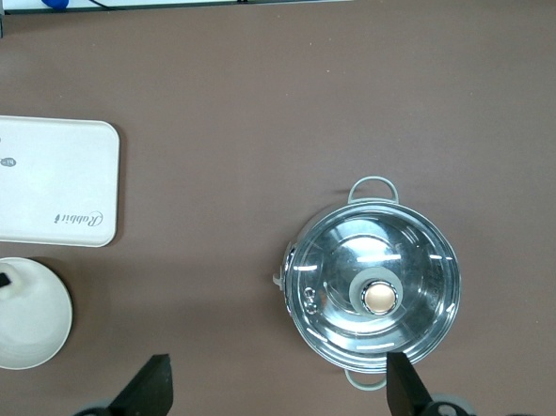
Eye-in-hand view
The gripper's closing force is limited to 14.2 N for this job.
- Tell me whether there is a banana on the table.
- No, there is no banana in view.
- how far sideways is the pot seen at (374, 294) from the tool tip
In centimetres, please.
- Estimate: 10.5 centimeters right.
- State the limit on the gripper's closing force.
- The closing force is limited to 14.2 N.
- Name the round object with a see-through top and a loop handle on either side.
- A pot with a glass lid.
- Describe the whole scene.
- A brown surface is seen from above, with a pot under a clear lid on the right. On the left are a white rectangular item with rounded corners and printed lettering, and a round white object below it, both cut off by the edge of the photo. Two dark gripper fingers reach in from the bottom.
